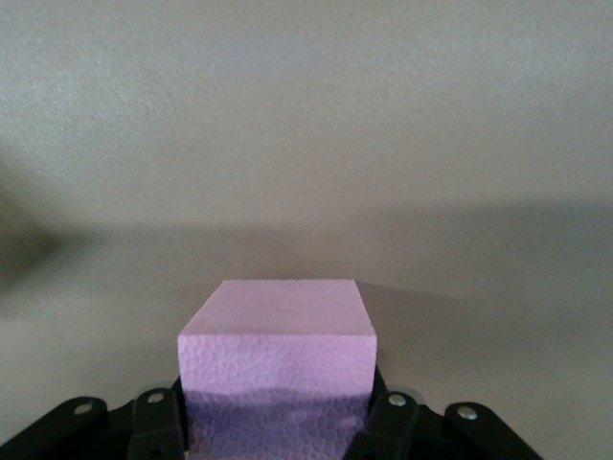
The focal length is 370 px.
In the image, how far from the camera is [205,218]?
0.162 metres

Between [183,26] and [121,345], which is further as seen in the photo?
[121,345]

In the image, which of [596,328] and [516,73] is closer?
[516,73]

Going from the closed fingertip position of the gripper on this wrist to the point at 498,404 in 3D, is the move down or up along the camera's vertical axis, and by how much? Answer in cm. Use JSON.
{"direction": "down", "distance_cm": 2.1}

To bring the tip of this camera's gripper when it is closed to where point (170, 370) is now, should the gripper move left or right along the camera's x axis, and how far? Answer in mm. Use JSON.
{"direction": "left", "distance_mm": 56}

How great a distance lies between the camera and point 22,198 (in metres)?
0.161

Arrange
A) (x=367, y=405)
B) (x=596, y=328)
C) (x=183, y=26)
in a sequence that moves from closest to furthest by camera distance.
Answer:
(x=367, y=405), (x=183, y=26), (x=596, y=328)

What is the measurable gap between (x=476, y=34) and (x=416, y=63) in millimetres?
26

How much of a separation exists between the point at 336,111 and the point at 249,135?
3.7cm

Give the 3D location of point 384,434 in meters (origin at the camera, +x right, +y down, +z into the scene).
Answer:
(0.018, 0.049, 0.090)

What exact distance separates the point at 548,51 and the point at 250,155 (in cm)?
12.7

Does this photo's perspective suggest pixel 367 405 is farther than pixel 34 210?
No

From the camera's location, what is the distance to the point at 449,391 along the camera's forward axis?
17.7 cm

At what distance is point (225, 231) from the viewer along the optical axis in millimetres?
163

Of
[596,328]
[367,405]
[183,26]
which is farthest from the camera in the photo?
[596,328]

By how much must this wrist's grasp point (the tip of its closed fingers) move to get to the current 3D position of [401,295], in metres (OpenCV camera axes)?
(0.052, -0.034, 0.003)

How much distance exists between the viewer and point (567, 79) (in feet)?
0.489

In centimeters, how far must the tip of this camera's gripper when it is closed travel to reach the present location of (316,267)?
4.9

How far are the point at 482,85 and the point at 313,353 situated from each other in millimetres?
124

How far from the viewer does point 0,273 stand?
0.548 feet

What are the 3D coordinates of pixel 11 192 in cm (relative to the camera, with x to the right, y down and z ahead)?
(-13.0, -1.8, 16.0)

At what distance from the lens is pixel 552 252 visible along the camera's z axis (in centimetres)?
16.3

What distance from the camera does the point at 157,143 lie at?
0.156m

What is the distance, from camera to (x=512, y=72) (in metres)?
0.149

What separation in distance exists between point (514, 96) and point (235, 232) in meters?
0.130

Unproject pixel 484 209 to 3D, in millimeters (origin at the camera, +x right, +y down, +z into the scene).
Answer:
(75, -11, 160)

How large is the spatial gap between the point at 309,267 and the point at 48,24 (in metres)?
0.145
